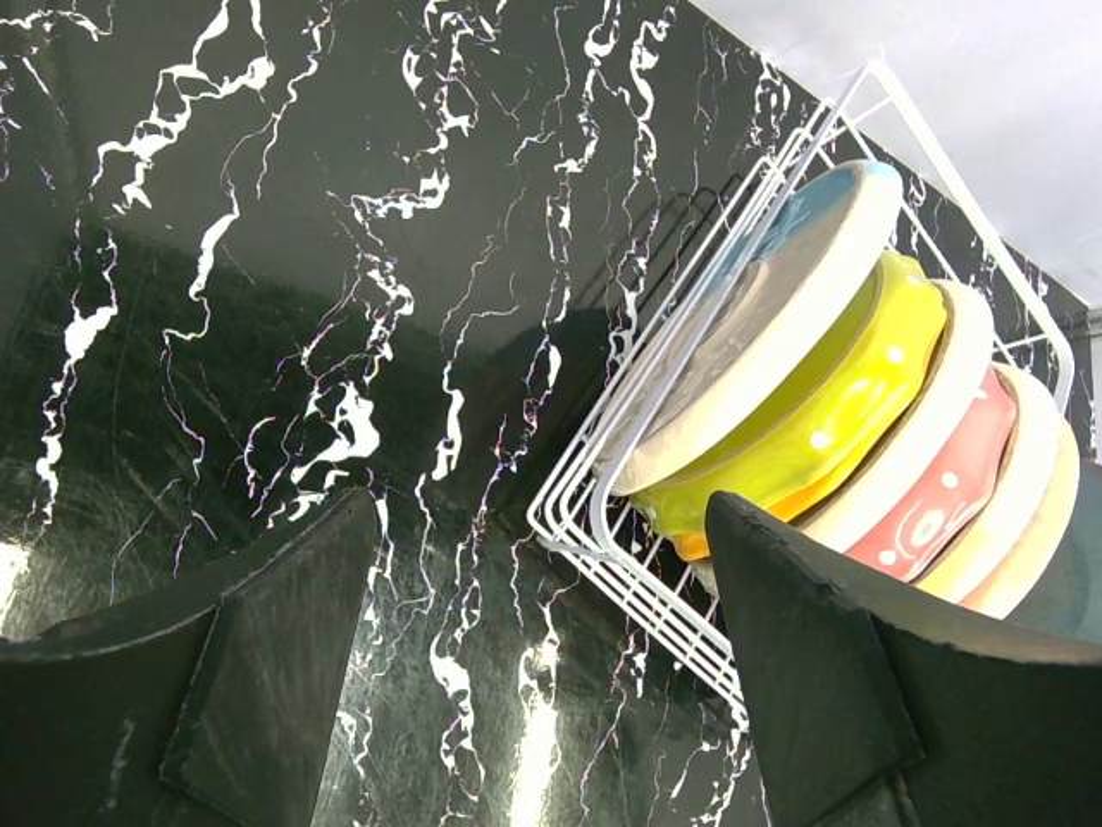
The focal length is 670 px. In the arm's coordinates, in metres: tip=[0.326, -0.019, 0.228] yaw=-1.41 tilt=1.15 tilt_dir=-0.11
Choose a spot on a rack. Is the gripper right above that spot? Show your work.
Rack: at (675, 607)
Going straight down, the gripper lands at: (321, 534)
Error right in the image ≈ 0.132 m
Error up in the image ≈ -0.031 m
Image right, in the arm's axes = (cos(yaw), sin(yaw)) = (cos(-1.41), sin(-1.41)) = (0.160, -0.987)
Image up, in the arm's axes = (-sin(yaw), cos(yaw)) = (0.987, 0.160)
Move = error right * image right + error up * image up = 0.132 * (0.160, -0.987) + (-0.031) * (0.987, 0.160) = (-0.009, -0.135) m
Goal = tip + move = (0.326, -0.019) + (-0.009, -0.135) = (0.317, -0.154) m
Length of the move = sqrt((-0.009)^2 + (-0.135)^2) = 0.135 m
Lined up (within 0.02 m)? 0.135 >= 0.02, so no
